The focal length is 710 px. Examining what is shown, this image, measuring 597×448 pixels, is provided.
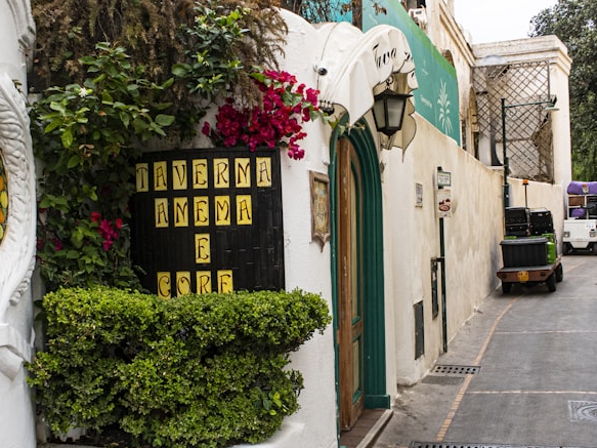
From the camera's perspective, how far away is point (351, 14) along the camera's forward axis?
7.34 m

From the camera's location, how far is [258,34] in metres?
4.74

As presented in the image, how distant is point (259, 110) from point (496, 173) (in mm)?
16400

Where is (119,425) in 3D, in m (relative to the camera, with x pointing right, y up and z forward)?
(-1.10, -1.23, 4.36)

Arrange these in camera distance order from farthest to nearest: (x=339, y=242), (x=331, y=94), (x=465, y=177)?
(x=465, y=177), (x=339, y=242), (x=331, y=94)

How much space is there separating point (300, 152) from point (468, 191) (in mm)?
10684

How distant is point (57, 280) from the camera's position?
4.27 meters

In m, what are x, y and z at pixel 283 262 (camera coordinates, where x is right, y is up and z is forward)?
(-0.10, -0.25, 4.64)

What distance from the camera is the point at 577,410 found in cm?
760

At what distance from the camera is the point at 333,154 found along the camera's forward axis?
230 inches

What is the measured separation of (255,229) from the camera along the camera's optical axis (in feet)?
15.1

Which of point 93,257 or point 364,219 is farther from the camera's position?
point 364,219

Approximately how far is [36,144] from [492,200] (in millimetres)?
16084

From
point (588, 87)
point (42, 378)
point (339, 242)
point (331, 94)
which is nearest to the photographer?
point (42, 378)

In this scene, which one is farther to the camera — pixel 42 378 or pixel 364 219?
pixel 364 219

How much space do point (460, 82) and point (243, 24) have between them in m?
17.0

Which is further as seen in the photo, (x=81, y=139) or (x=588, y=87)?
(x=588, y=87)

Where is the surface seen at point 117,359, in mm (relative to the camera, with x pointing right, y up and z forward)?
(-1073, -801, 4232)

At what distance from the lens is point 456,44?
1961 cm

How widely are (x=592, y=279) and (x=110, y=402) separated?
714 inches

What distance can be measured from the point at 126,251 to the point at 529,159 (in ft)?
83.4

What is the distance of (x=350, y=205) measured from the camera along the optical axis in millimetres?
7067

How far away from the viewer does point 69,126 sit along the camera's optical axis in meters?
4.08
